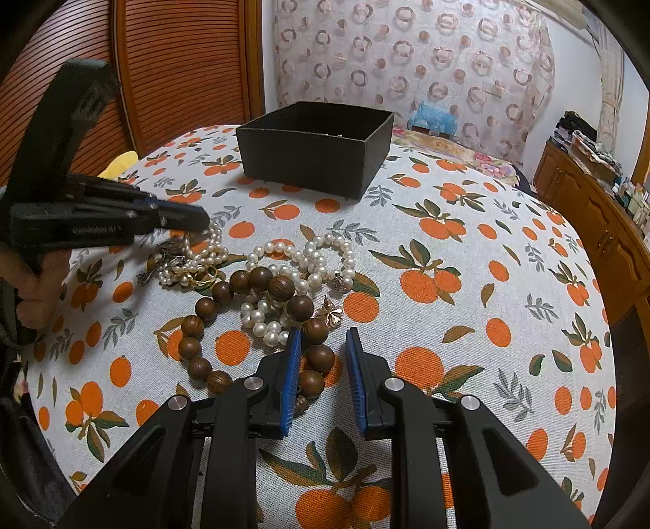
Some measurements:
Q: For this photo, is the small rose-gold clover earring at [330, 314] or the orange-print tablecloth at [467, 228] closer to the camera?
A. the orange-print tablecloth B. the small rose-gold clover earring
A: B
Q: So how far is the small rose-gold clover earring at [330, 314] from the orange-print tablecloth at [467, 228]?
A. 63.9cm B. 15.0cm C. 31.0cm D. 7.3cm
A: B
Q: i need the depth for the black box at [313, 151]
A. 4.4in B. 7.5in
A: B
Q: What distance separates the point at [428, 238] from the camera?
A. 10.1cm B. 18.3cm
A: B
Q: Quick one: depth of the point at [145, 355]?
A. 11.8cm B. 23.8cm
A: A
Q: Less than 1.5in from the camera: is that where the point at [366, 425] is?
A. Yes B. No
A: B
